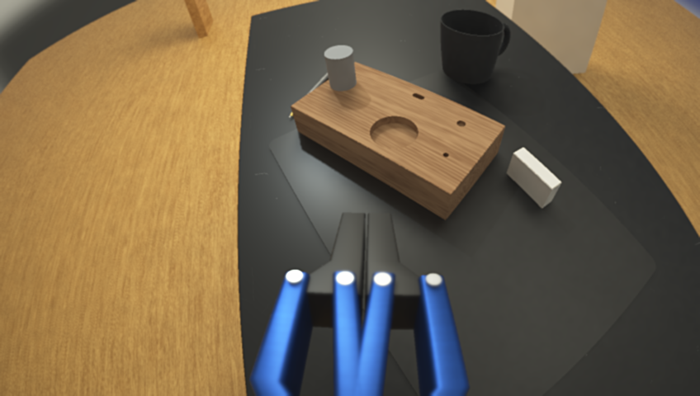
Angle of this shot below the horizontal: 53°
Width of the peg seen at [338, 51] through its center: 0.032 metres
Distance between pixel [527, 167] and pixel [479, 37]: 0.181 metres
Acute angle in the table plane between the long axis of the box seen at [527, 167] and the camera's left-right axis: 61°
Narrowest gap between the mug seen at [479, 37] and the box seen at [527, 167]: 0.151 metres
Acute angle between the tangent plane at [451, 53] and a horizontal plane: 85°
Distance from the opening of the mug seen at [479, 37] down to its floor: 0.075 metres
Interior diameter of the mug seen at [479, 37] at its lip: 0.084 metres
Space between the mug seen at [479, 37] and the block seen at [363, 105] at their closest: 0.087 metres
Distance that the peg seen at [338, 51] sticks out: 0.044 metres
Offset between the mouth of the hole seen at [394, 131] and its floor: 0.010 metres
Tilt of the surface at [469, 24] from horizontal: 87°
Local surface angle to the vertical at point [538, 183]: 1°
